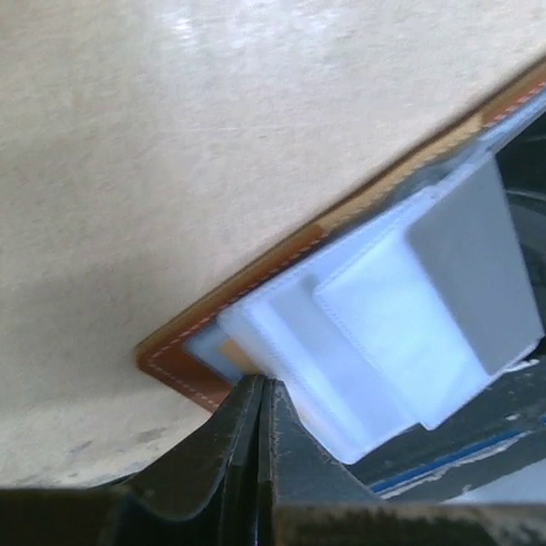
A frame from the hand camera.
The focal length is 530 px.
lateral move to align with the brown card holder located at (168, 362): Left by 2 cm.
